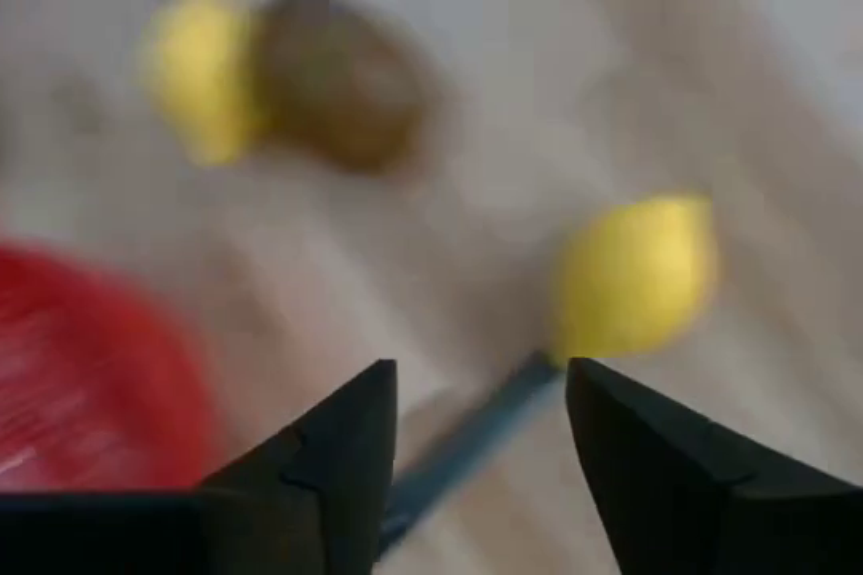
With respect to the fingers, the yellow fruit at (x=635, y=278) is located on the right.
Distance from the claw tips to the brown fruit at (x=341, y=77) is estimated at 10.7 centimetres.
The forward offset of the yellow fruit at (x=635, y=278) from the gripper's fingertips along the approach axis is 4.8 centimetres.
